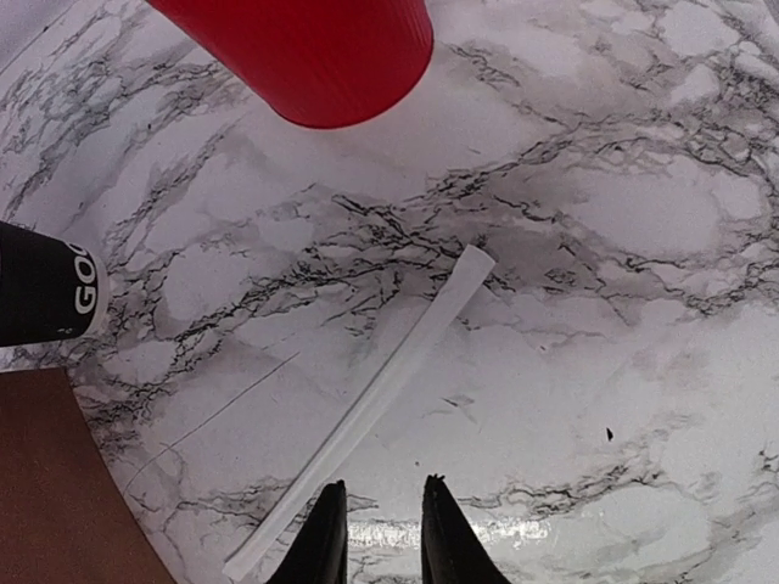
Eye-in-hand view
**Scanning the photo from the right edge inward, does the red cup at (331, 63) show up later than the black cup at (52, 280)? Answer in JSON.**
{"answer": "no"}

**Is the red cup at (331, 63) the wrong answer to 'which is more to the left in this image, the red cup at (331, 63) or the black cup at (52, 280)?'
Answer in JSON.**
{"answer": "yes"}

